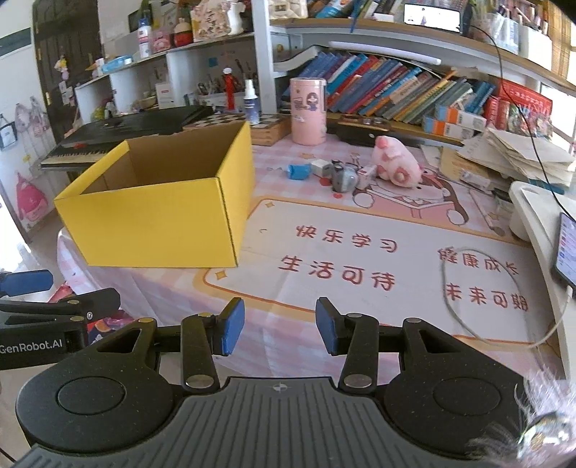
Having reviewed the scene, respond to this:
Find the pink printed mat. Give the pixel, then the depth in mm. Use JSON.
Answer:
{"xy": [360, 259], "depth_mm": 311}

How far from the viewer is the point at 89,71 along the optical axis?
1151 mm

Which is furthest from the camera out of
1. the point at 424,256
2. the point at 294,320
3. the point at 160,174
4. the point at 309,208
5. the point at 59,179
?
the point at 59,179

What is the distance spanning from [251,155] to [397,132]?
0.433 m

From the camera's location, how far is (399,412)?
0.043 metres

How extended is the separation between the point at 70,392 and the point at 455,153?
0.747 metres

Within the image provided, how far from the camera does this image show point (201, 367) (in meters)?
0.062

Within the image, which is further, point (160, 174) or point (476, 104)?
point (476, 104)

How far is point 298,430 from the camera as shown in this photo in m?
0.042

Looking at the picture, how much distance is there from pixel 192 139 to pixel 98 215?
0.708ft

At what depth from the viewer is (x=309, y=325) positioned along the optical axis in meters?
0.248

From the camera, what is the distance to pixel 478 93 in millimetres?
503

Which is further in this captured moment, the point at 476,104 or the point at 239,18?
the point at 239,18

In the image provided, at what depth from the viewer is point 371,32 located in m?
0.553

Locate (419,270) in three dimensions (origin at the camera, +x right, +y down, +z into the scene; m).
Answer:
(0.170, 0.037, 0.290)

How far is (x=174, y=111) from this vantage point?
0.820 meters

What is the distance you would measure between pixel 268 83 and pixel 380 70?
0.316 m

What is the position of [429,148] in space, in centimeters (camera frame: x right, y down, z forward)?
(39.3, -23.7, 59.1)

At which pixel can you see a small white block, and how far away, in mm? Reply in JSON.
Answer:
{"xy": [320, 166], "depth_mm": 464}

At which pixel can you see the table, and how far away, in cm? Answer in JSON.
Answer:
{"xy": [151, 292], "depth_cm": 31.8}

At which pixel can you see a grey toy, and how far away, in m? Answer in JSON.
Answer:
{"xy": [344, 178], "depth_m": 0.409}

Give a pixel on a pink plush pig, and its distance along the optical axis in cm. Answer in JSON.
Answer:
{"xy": [396, 164], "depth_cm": 41.4}
